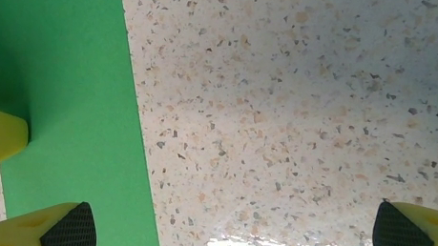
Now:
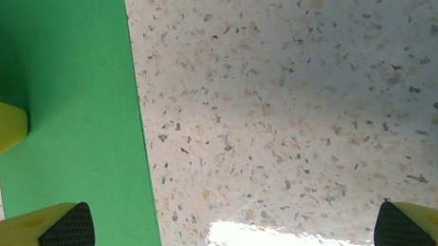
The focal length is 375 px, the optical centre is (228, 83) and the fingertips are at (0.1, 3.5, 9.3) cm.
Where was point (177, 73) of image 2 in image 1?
[173, 84]
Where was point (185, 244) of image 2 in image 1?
out of view
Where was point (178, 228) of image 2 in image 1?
[176, 230]
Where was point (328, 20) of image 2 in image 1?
[312, 33]
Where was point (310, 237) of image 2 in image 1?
[299, 236]
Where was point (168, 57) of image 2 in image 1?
[165, 69]
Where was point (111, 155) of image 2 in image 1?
[111, 162]
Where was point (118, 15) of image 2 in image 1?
[118, 30]
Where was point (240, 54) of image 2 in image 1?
[233, 65]
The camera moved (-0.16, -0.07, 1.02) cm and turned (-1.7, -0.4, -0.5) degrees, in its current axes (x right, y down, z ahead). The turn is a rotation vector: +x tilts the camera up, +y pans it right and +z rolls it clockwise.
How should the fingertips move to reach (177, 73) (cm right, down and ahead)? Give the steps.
In image 1: (173, 84)
Lens distortion: small
Without the rotation = (173, 84) rotated by (1.7, 0.4, 0.5) degrees = (176, 72)
Parallax in x = 176 - 177 = -1 px, too small to triangulate
Depth by eye ≈ 15.3 cm
Right of the camera = (x - centre x) × depth / focal length = (177 - 228) × 15.3 / 375 = -2.1 cm
Down from the camera = (y - centre y) × depth / focal length = (73 - 83) × 15.3 / 375 = -0.4 cm
From the fingertips = (right, down, depth) - fingertips = (-2.1, -0.4, 15.3) - (0.1, 3.5, 9.3) = (-2.2, -3.9, 6.0) cm
Between the fingers? no
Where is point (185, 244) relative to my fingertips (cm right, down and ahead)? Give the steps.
In image 1: out of view, so can't triangulate
Depth by eye ≈ 15.7 cm
Right of the camera = (x - centre x) × depth / focal length = (185 - 228) × 15.7 / 375 = -1.8 cm
Down from the camera = (y - centre y) × depth / focal length = (244 - 83) × 15.7 / 375 = 6.7 cm
From the fingertips = (right, down, depth) - fingertips = (-1.8, 6.7, 15.7) - (0.1, 3.5, 9.3) = (-1.9, 3.2, 6.4) cm
Between the fingers? no
